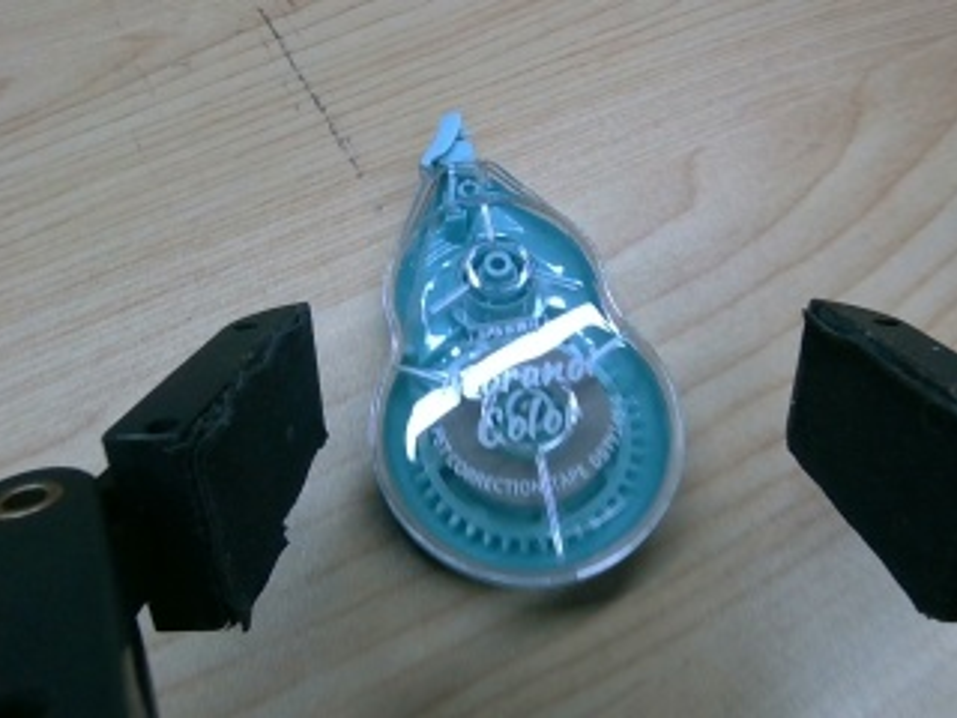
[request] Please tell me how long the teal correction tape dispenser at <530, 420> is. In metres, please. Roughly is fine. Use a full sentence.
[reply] The object referred to as the teal correction tape dispenser at <530, 420> is roughly 0.07 m long.
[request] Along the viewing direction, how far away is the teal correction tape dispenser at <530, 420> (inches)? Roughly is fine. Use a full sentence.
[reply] The estimated depth of the teal correction tape dispenser at <530, 420> from the camera is 4 in.
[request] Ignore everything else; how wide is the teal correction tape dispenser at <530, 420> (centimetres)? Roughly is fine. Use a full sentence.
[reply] The span of the teal correction tape dispenser at <530, 420> from edge to edge is 5 cm.
